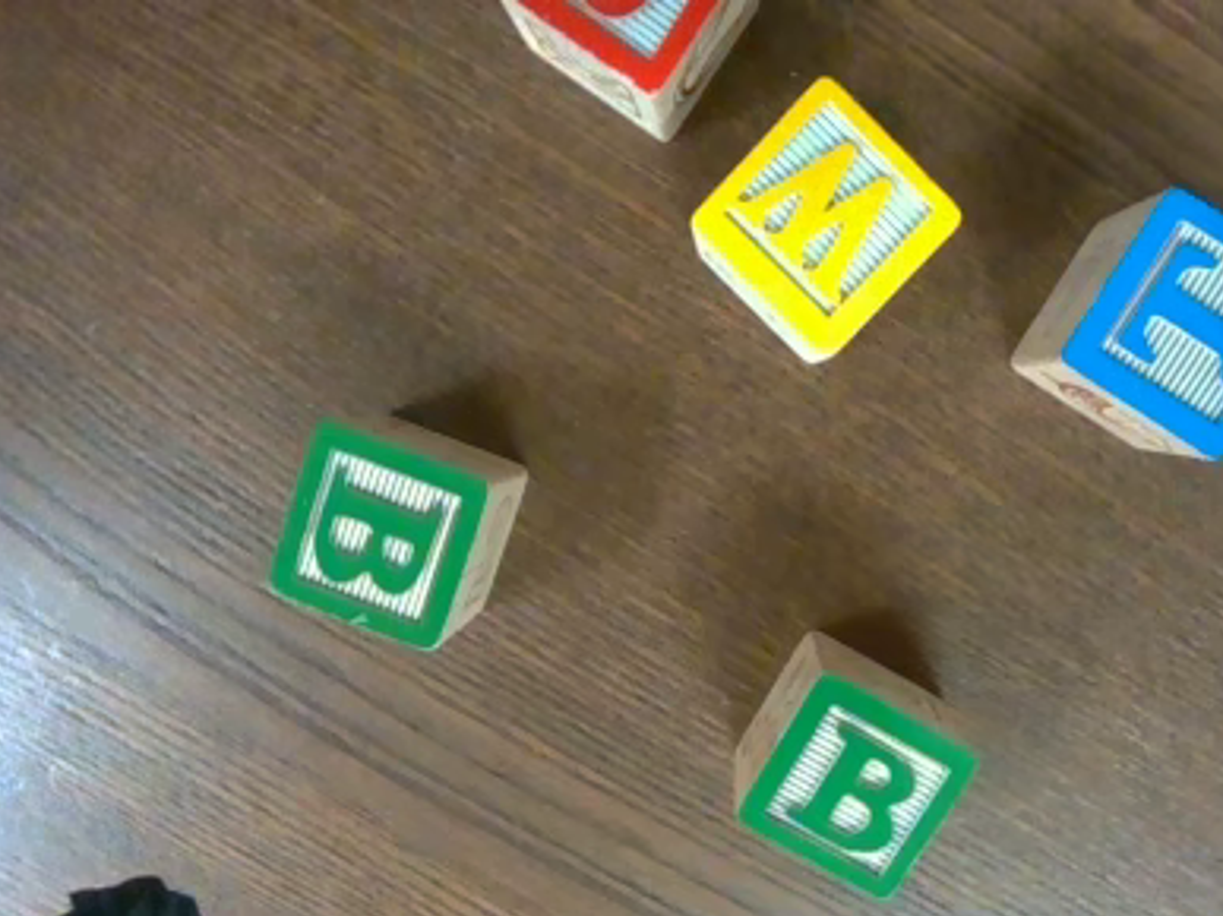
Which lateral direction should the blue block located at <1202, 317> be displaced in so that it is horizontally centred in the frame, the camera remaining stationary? left
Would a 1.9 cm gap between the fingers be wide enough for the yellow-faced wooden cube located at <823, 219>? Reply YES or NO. NO
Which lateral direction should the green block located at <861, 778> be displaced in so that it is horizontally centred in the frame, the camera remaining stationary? left
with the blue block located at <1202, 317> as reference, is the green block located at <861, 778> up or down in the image down
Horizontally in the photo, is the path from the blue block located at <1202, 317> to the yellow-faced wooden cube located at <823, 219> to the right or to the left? left
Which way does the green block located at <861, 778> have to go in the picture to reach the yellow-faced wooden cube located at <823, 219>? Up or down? up
